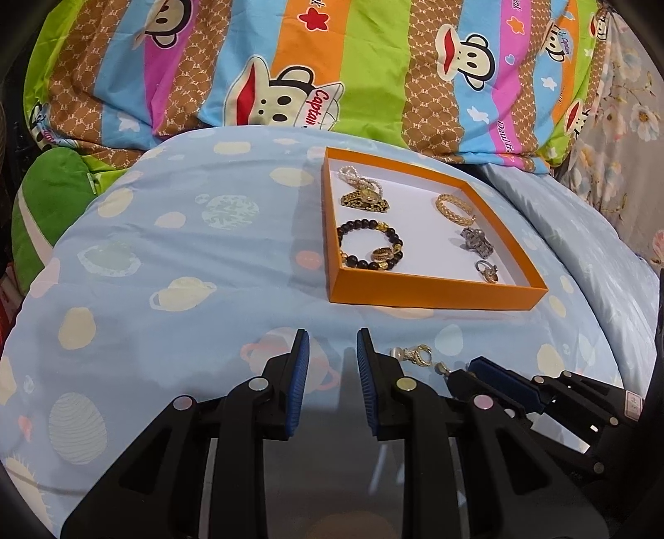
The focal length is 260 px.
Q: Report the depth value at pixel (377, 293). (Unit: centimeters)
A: 15.4 centimeters
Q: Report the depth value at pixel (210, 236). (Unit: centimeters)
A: 18.0 centimeters
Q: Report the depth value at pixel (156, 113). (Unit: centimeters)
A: 34.7 centimeters
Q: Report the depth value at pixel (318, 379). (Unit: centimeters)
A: 12.3 centimeters
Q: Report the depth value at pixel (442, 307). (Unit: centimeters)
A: 17.1 centimeters
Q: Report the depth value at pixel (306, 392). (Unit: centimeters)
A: 11.8 centimeters
